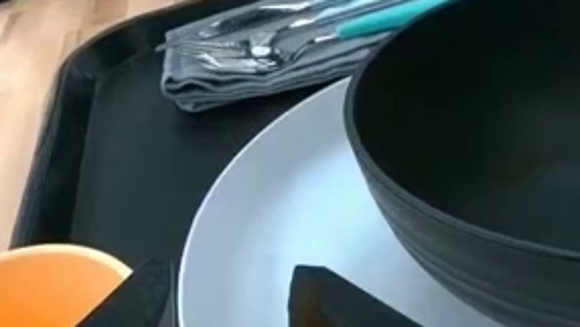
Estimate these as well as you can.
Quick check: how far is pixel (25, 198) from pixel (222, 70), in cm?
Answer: 13.9 centimeters
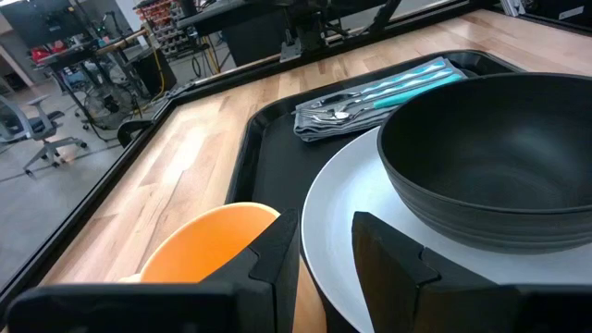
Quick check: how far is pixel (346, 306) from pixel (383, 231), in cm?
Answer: 10.7 centimeters
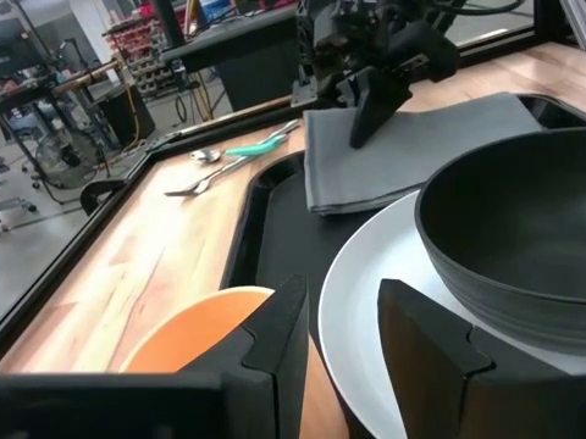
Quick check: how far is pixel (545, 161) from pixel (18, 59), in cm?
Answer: 431.5 centimeters
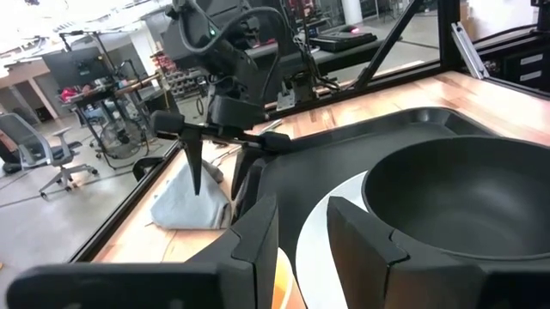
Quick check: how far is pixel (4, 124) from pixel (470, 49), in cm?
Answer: 421.7 centimeters
